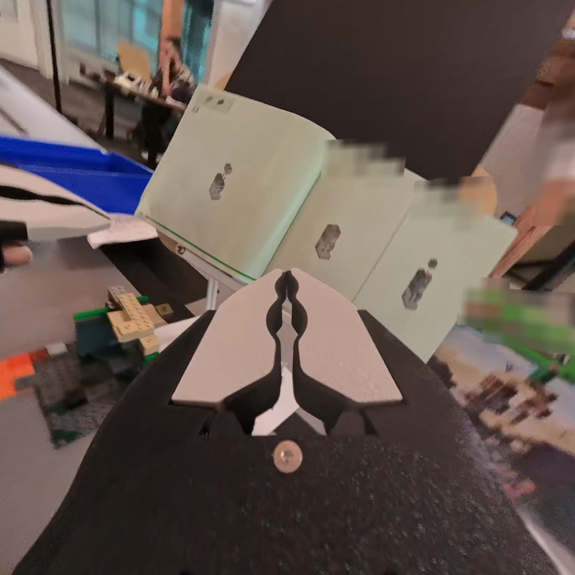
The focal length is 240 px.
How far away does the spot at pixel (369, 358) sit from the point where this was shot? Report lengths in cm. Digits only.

7.6

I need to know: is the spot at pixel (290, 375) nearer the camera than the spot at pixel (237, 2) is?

Yes.

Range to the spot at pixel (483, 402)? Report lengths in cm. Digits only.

27.9

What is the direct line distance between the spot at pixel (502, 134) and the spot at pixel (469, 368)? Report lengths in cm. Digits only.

661.1

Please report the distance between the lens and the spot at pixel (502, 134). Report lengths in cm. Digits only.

464.6

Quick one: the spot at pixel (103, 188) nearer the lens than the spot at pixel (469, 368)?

No.

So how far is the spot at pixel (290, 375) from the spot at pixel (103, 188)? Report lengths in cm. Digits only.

54.6

